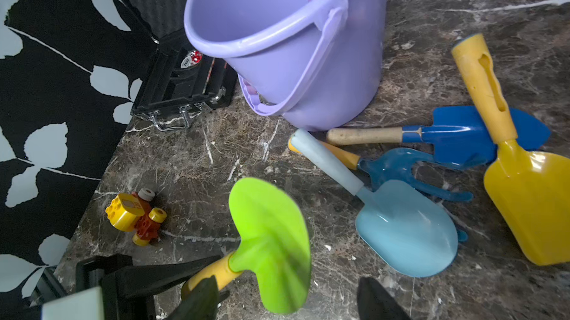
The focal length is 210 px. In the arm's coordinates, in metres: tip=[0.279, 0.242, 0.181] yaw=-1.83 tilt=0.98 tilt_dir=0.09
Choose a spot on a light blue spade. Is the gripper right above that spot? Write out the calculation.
Light blue spade: at (405, 226)
Spot straight below the gripper: (356, 276)
Error right in the picture ~ 0.057 m
Error up in the picture ~ 0.045 m
Picture right, in the arm's axes = (cos(yaw), sin(yaw)) = (cos(-1.83), sin(-1.83)) = (-0.256, -0.967)
Picture up, in the arm's axes = (-sin(yaw), cos(yaw)) = (0.967, -0.256)
Move = error right * picture right + error up * picture up = 0.057 * (-0.256, -0.967) + 0.045 * (0.967, -0.256) = (0.029, -0.067) m
Goal = tip + move = (0.279, 0.242) + (0.029, -0.067) = (0.308, 0.175) m
Length of the move = sqrt(0.029**2 + (-0.067)**2) = 0.073 m
Lined up (within 0.02 m)? 0.073 >= 0.02, so no
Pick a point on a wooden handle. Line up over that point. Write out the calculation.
Wooden handle: at (373, 135)
Spot straight below the gripper: (356, 276)
Error right in the picture ~ 0.042 m
Error up in the picture ~ 0.145 m
Picture right, in the arm's axes = (cos(yaw), sin(yaw)) = (cos(-1.83), sin(-1.83)) = (-0.256, -0.967)
Picture up, in the arm's axes = (-sin(yaw), cos(yaw)) = (0.967, -0.256)
Move = error right * picture right + error up * picture up = 0.042 * (-0.256, -0.967) + 0.145 * (0.967, -0.256) = (0.129, -0.078) m
Goal = tip + move = (0.279, 0.242) + (0.129, -0.078) = (0.408, 0.164) m
Length of the move = sqrt(0.129**2 + (-0.078)**2) = 0.151 m
Already lined up (within 0.02 m)? 0.151 >= 0.02, so no
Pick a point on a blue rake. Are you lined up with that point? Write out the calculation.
Blue rake: at (398, 166)
Spot straight below the gripper: (356, 276)
Error right in the picture ~ 0.061 m
Error up in the picture ~ 0.108 m
Picture right, in the arm's axes = (cos(yaw), sin(yaw)) = (cos(-1.83), sin(-1.83)) = (-0.256, -0.967)
Picture up, in the arm's axes = (-sin(yaw), cos(yaw)) = (0.967, -0.256)
Move = error right * picture right + error up * picture up = 0.061 * (-0.256, -0.967) + 0.108 * (0.967, -0.256) = (0.089, -0.087) m
Goal = tip + move = (0.279, 0.242) + (0.089, -0.087) = (0.368, 0.155) m
Length of the move = sqrt(0.089**2 + (-0.087)**2) = 0.124 m
Lined up (within 0.02 m)? 0.124 >= 0.02, so no
